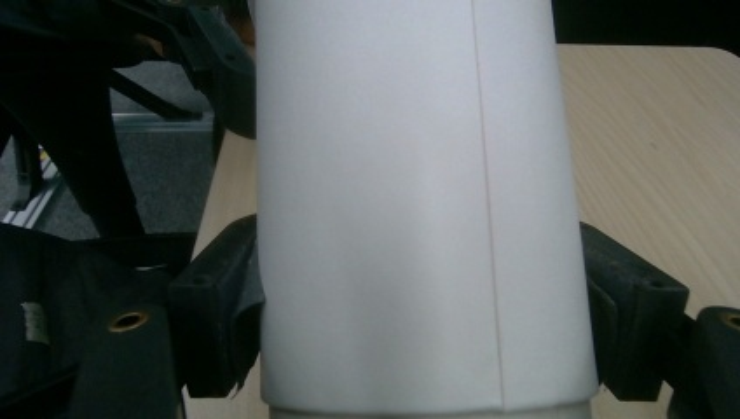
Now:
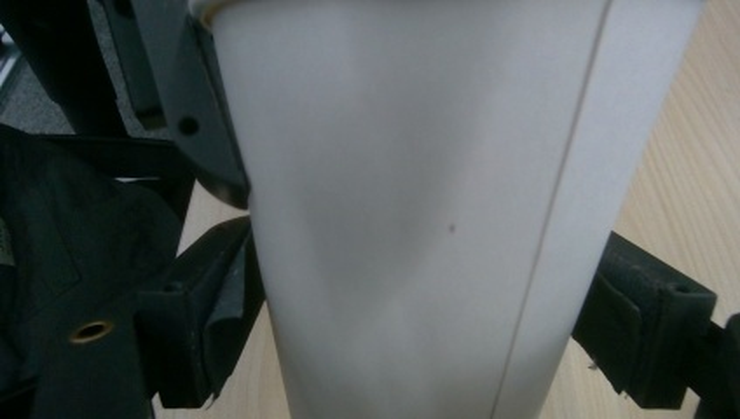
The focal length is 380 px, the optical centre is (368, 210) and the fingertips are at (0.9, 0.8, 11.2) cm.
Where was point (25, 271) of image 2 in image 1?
[57, 350]
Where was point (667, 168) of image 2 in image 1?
[591, 189]
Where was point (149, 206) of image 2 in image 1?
[162, 285]
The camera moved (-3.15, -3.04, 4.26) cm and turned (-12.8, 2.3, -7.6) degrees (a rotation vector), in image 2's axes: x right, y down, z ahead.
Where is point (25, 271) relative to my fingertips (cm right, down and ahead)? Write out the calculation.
In image 1: (57, 350)
Lens distortion: small
Corrected for the turn = (57, 350) rotated by (12.8, -2.3, 7.6) degrees = (35, 221)
Parallax in y = 221 - 271 = -50 px
Pixels from centre = 221 - 210 = 11 px
Depth = (focal length × move down - pixels from centre × move ahead) / parallax = (380 × (-3.04) - 11 × 4.26) / (-50) = (-1155.2 - 46.86) / (-50) = -1202.06 / (-50) = 24.0 cm
Right of the camera ≈ -21.9 cm
Down from the camera ≈ 3.9 cm
Offset = (right, down, depth) - fingertips = (-21.9, 3.9, 24.0) - (0.9, 0.8, 11.2) = (-22.8, 3.1, 12.8) cm
Would closing now pinch that exact spot? no
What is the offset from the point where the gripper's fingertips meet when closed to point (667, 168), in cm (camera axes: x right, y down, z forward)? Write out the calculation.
In image 1: (591, 189)
Lens distortion: small
Corrected for the turn = (591, 189) rotated by (12.8, -2.3, 7.6) degrees = (583, 133)
Parallax in x = 583 - 667 = -84 px
Pixels from centre = 583 - 368 = 215 px
Depth = (focal length × move right - pixels from centre × move ahead) / parallax = (380 × (-3.15) - 215 × 4.26) / (-84) = (-1197 - 915.9) / (-84) = -2112.9 / (-84) = 25.2 cm
Right of the camera ≈ 20.1 cm
Down from the camera ≈ -2.8 cm
Offset = (right, down, depth) - fingertips = (20.1, -2.8, 25.2) - (0.9, 0.8, 11.2) = (19.2, -3.6, 14.0) cm
Would closing now pinch that exact spot? no
